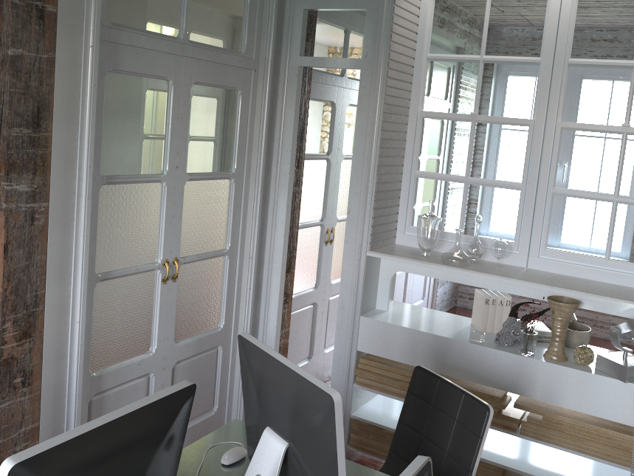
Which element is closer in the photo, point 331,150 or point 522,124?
point 522,124

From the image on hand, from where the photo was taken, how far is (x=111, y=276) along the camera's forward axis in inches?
111

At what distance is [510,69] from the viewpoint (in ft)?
10.7

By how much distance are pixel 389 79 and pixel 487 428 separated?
5.79 ft

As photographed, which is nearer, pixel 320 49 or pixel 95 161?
pixel 95 161

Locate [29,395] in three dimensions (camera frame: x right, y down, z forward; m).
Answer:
(-1.08, 0.59, 2.52)

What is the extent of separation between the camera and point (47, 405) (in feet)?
8.54

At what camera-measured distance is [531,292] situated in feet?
10.4

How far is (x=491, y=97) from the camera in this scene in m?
3.33

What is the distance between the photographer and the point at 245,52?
333 cm

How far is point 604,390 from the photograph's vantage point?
288 centimetres

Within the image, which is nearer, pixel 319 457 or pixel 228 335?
pixel 319 457

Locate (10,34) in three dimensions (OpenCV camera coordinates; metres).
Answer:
(-1.03, -0.68, 2.18)

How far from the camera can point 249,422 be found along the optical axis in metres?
1.95

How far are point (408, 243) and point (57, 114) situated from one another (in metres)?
1.97

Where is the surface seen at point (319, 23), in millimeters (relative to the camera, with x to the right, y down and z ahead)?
(15, -1145, 3439)

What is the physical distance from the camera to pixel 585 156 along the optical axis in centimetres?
313

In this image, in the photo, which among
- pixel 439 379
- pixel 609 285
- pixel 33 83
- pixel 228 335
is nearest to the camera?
pixel 33 83

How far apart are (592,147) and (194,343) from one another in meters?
2.20

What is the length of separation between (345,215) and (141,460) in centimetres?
331

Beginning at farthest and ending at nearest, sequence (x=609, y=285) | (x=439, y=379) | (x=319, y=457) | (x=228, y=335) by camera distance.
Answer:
(x=228, y=335) > (x=609, y=285) > (x=439, y=379) > (x=319, y=457)

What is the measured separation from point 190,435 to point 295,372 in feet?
6.68

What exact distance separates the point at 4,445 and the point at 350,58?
90.3 inches
